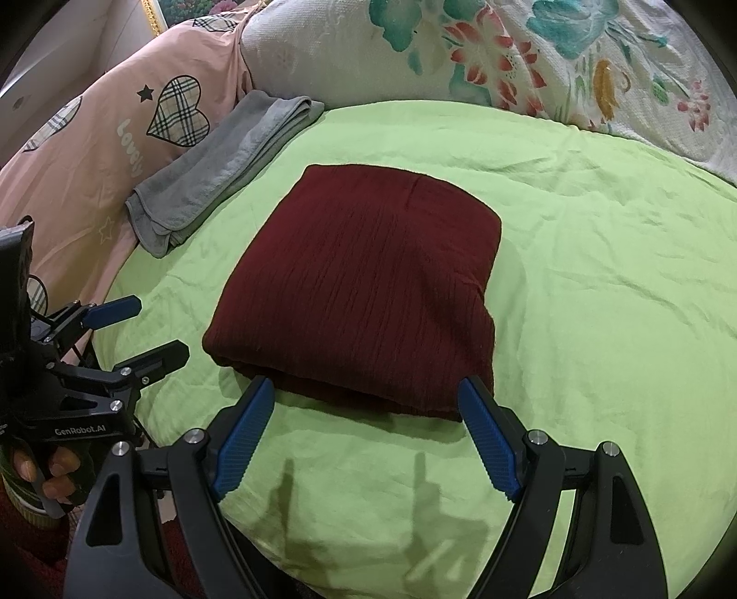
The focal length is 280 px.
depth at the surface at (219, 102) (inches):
21
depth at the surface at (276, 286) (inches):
8
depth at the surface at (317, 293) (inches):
7
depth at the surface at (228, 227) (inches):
16
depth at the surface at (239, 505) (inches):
7
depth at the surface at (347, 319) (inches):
7
